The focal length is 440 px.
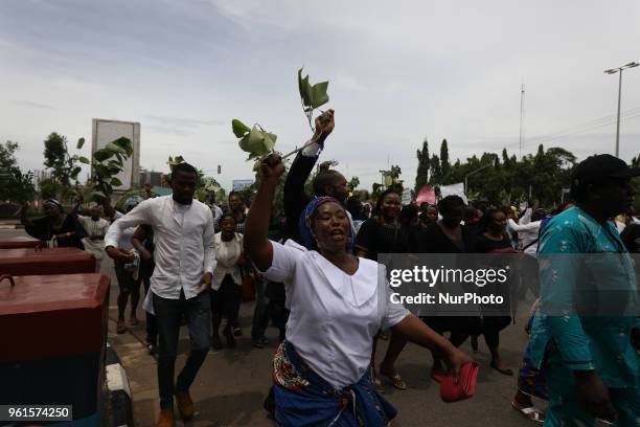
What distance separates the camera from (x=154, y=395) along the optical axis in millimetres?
3906

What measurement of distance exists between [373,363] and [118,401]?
2307mm

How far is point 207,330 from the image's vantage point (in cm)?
346

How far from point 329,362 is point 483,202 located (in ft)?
28.5

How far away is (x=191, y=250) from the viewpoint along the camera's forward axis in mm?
3510

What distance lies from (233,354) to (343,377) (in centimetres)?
360

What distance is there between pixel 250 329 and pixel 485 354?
3.05m

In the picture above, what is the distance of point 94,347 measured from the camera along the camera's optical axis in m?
1.93

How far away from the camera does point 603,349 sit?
205 centimetres

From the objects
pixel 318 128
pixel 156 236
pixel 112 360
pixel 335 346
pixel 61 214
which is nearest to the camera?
pixel 335 346

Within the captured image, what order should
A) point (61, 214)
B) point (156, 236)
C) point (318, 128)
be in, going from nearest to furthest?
point (318, 128) < point (156, 236) < point (61, 214)

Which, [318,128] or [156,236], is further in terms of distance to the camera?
[156,236]

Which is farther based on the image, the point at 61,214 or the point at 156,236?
the point at 61,214

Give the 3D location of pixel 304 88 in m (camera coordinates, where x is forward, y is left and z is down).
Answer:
(2.27, 0.08, -0.64)

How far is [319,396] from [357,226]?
4.43 m

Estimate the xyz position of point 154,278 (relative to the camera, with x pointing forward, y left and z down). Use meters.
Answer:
(3.41, 1.27, 0.50)

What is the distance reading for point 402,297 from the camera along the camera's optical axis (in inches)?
190

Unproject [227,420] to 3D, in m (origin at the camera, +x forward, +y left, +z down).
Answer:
(3.47, 0.72, 1.62)

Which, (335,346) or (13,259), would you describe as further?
(13,259)

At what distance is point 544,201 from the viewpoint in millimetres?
44594

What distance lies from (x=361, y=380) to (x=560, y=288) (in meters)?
0.99

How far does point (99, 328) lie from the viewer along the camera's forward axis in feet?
6.42

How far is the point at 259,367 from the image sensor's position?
4.62m
